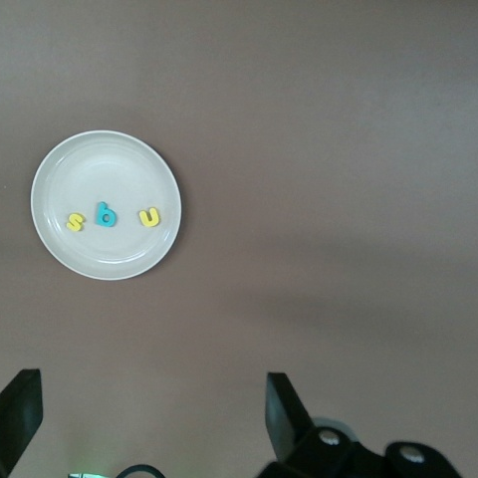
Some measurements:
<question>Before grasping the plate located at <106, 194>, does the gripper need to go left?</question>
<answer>Yes</answer>
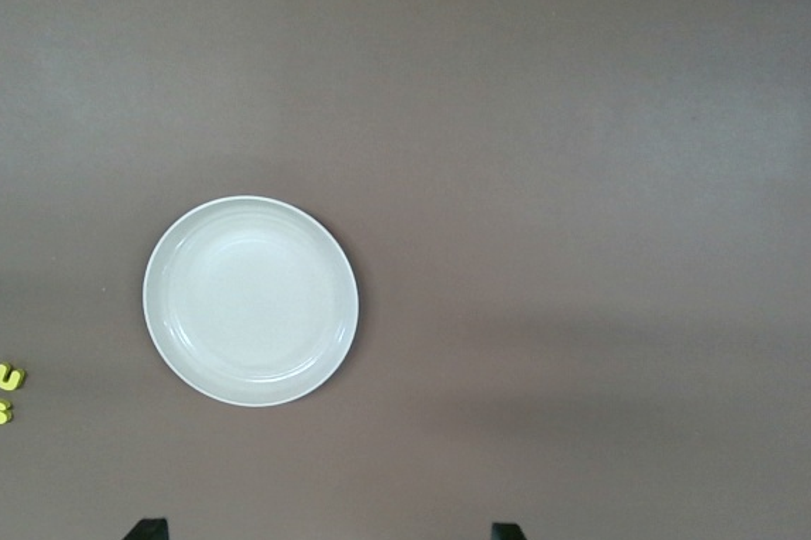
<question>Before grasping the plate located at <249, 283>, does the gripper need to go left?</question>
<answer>Yes</answer>
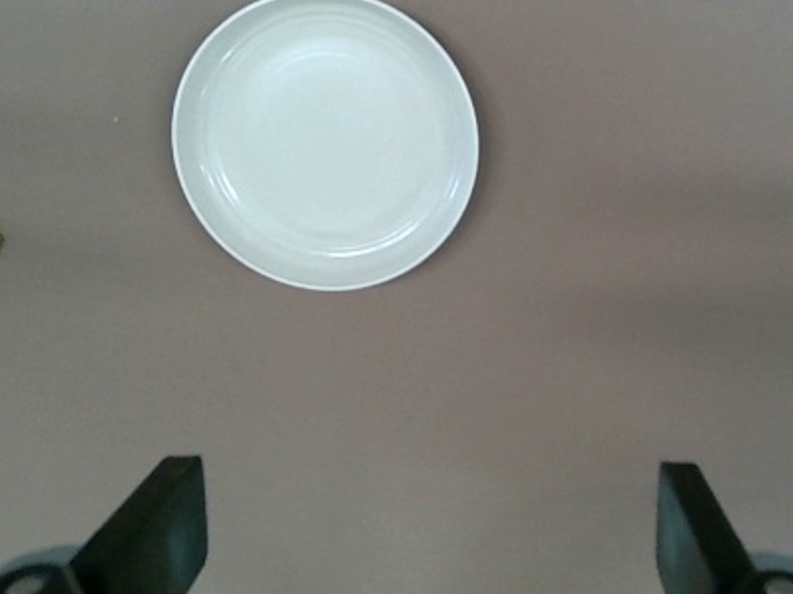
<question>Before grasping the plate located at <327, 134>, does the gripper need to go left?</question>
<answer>Yes</answer>
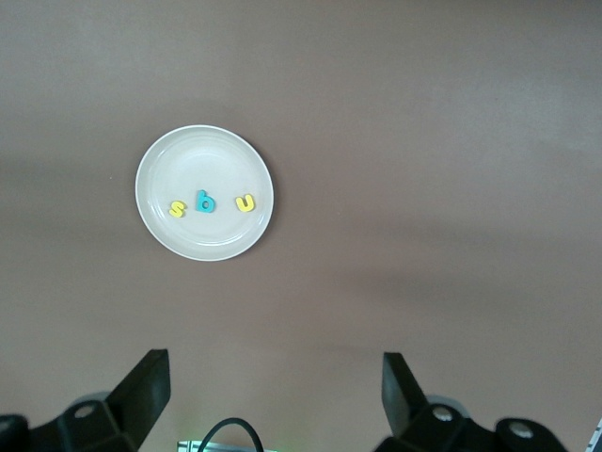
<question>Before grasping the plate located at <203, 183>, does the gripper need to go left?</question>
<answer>Yes</answer>
